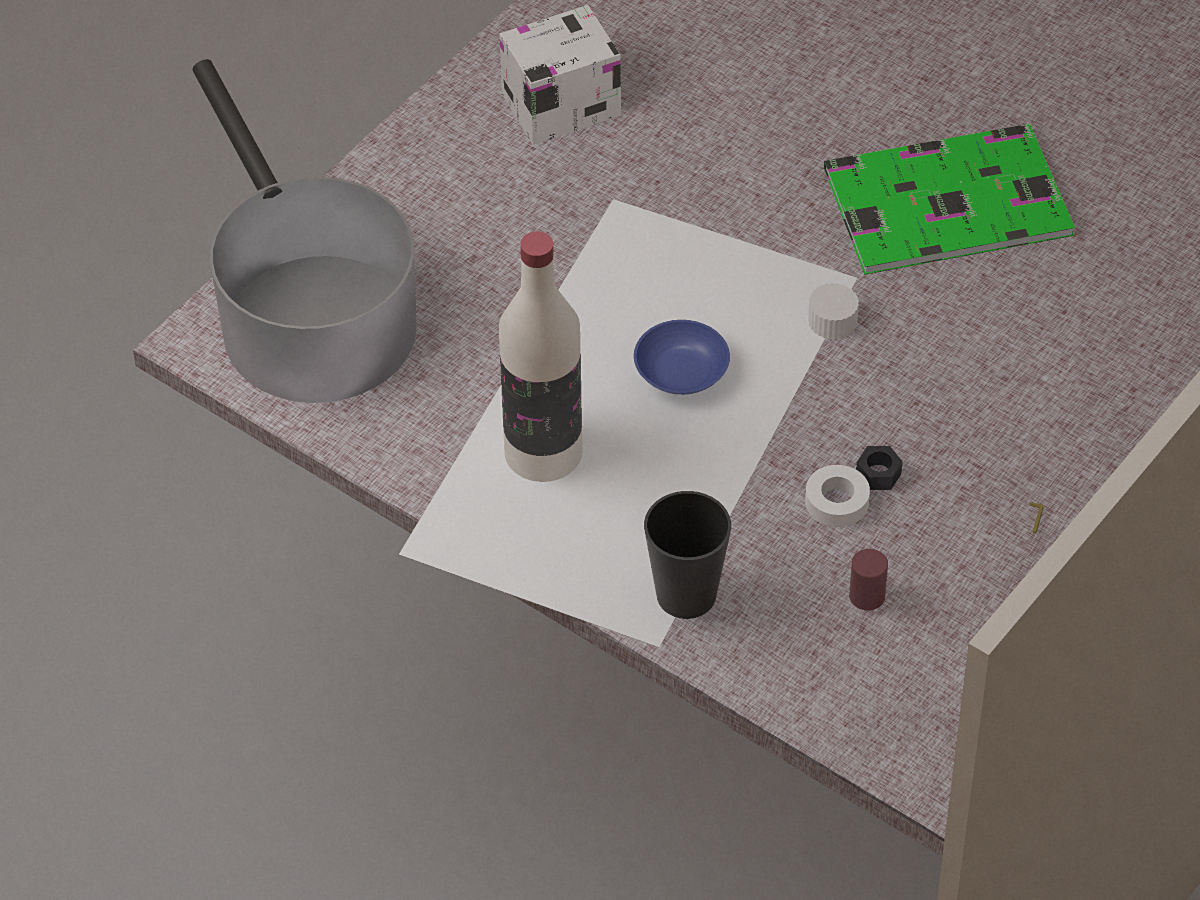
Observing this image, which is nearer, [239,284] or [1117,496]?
[1117,496]

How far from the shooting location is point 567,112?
376.5 cm

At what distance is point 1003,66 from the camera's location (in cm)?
384.7

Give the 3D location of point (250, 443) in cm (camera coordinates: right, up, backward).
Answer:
(-44.0, 0.8, -455.1)

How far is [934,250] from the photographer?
3.665m

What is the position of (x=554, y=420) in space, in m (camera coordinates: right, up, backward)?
(-0.043, 0.028, -3.427)

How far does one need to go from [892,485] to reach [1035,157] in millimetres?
459

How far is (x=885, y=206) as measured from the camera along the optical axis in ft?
12.152

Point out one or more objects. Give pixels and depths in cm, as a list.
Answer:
- cup (687, 551): 340.4 cm
- pot (309, 276): 366.1 cm

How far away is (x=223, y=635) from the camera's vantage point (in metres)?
4.363

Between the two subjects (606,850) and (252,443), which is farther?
(252,443)

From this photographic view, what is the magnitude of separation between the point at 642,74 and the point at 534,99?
166mm

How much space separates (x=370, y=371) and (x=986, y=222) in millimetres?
654

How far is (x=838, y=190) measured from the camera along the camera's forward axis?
146.40 inches

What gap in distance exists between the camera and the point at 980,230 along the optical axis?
368.2 cm

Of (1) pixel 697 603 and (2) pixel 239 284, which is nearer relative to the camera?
(1) pixel 697 603

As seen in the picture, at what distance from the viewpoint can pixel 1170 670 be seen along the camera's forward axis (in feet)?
11.554

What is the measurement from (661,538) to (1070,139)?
719 millimetres
